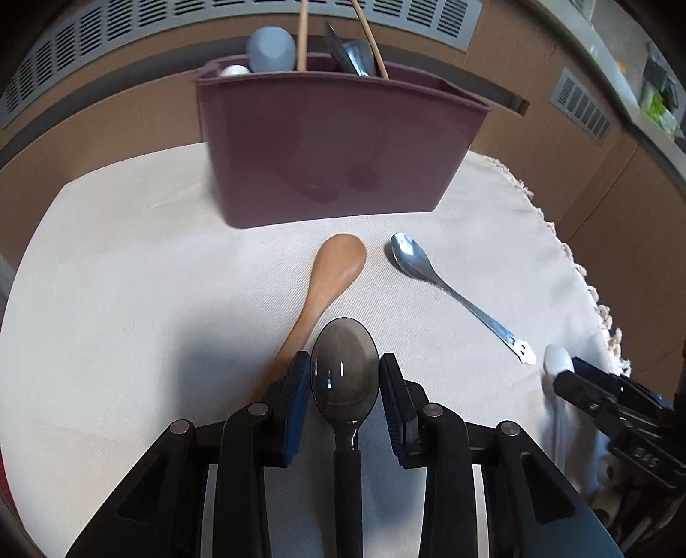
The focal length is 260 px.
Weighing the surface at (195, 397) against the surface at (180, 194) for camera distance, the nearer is the surface at (195, 397).
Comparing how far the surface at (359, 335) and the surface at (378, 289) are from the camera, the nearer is the surface at (359, 335).
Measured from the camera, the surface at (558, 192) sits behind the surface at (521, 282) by 26.3 cm.
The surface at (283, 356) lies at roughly 12.7 cm from the camera.
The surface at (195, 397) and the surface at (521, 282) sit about 24.6 cm from each other.
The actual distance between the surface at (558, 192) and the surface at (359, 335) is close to 66.0 cm.
